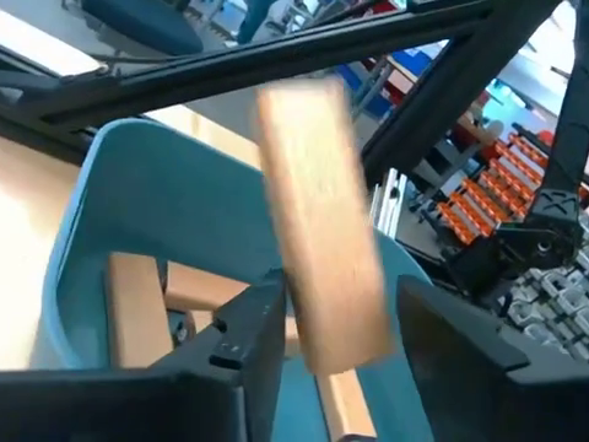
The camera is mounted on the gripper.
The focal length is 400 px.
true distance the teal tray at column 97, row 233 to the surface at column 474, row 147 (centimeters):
356
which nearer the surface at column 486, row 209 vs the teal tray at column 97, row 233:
teal tray at column 97, row 233
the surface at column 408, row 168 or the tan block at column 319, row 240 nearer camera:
tan block at column 319, row 240
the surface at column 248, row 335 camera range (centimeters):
7
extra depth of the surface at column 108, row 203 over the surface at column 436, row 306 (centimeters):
11
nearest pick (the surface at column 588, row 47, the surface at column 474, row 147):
surface at column 588, row 47
